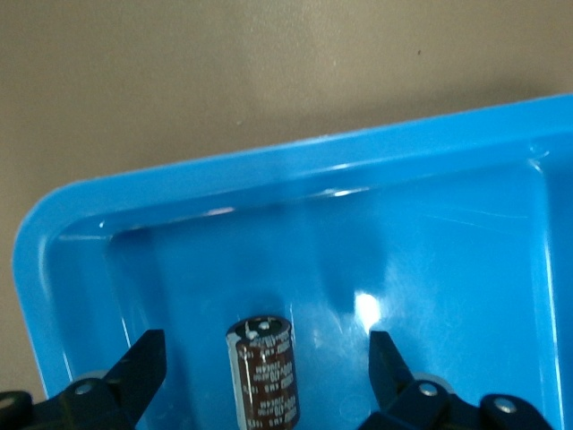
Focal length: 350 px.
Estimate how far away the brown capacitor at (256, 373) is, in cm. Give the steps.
Actual size ≈ 2.8 cm
Edges: (232, 376), (294, 370)
Apparent size = sqrt((294 - 232)^2 + (376 - 370)^2) = 62 px
Depth = focal length * actual size / apparent size = 350 * 2.8 / 62 = 15.8 cm
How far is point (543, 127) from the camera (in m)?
0.133
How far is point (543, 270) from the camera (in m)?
0.171
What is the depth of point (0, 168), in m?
0.167
